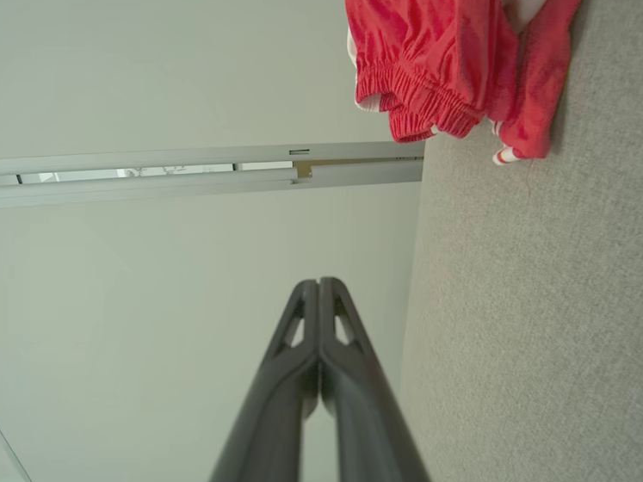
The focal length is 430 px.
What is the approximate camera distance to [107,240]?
766mm

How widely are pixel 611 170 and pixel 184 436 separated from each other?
109.2 cm

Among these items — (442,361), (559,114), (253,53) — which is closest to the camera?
(559,114)

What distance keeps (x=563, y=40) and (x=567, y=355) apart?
0.151 meters

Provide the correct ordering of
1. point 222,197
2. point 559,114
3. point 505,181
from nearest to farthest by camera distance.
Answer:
point 559,114, point 505,181, point 222,197

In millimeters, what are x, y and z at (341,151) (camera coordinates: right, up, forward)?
(35, 153, 739)

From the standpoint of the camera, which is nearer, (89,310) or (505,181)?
(505,181)

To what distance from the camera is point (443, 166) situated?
0.373 m

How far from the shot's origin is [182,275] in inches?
32.16

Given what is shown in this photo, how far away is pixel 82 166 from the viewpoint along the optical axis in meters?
0.696

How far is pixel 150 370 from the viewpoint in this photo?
918 mm

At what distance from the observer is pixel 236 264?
819 millimetres

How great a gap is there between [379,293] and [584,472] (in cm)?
67.8

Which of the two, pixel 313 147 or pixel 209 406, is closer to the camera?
pixel 313 147

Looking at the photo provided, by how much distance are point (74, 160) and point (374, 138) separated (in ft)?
1.645

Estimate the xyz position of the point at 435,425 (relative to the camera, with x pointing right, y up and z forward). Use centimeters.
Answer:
(11.1, -17.9, 40.9)

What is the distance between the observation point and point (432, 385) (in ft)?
1.365

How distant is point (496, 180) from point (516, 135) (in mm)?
55

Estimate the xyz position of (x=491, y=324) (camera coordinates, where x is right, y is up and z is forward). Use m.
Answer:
(0.114, -0.056, 0.288)

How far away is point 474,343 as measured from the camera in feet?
1.035

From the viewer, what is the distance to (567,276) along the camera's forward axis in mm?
214

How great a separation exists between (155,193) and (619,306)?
0.693 m
